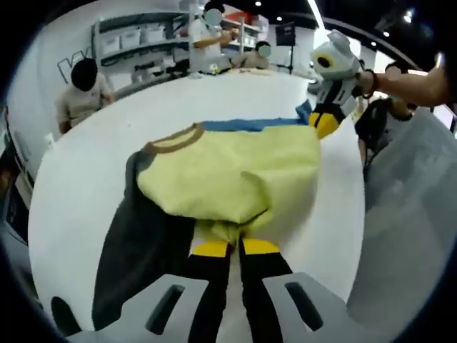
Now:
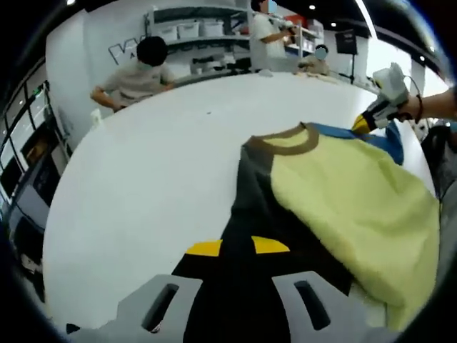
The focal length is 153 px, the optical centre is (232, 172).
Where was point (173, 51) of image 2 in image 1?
[115, 61]
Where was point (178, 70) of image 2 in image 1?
[121, 80]
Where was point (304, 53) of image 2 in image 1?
[245, 48]
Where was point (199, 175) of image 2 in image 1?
[112, 177]
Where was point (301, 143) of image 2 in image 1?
[183, 141]
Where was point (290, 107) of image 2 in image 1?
[196, 109]
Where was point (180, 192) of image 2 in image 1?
[102, 190]
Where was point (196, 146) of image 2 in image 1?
[114, 157]
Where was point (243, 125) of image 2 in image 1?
[149, 134]
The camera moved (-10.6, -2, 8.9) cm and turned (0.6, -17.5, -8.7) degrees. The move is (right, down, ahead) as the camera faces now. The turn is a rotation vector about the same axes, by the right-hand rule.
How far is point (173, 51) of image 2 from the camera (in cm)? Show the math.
In image 1: (115, 61)
Lens distortion: too large to triangulate
Depth by eye ≈ 173.0 cm
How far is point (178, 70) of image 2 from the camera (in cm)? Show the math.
In image 1: (121, 80)
Lens distortion: too large to triangulate
Depth by eye ≈ 166.3 cm
